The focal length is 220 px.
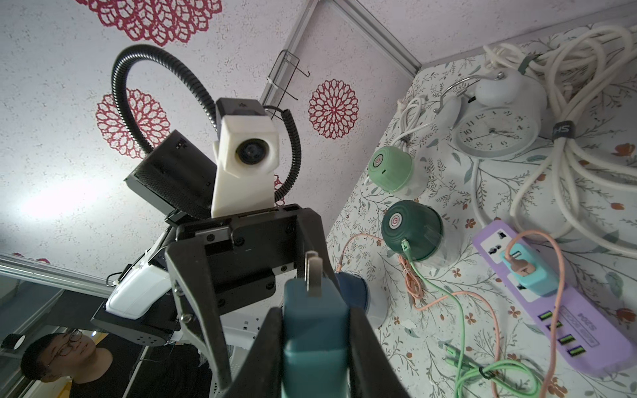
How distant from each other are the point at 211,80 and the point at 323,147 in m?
0.374

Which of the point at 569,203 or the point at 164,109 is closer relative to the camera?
the point at 569,203

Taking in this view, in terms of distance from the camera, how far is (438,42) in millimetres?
585

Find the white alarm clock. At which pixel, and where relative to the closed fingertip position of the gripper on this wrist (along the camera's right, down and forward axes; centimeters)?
[496,130], offset (26.9, -13.9, 23.5)

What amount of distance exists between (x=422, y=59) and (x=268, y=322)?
81.4 centimetres

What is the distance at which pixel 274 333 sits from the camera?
0.253 feet

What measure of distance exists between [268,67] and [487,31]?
533mm

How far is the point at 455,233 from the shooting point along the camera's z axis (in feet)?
1.255

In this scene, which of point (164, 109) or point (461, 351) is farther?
point (164, 109)

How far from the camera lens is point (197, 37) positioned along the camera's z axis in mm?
580

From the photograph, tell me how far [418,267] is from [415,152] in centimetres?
27.1

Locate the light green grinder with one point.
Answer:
(391, 167)

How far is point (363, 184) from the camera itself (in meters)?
0.706

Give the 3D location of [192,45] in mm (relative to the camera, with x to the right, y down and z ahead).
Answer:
(-323, -364, 583)

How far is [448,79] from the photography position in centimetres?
55.2

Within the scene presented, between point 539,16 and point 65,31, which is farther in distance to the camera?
point 65,31

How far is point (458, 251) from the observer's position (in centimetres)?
36.9

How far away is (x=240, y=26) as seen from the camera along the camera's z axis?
1.949ft

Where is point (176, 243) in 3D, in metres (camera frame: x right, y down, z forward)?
(-0.086, 0.028, 0.138)
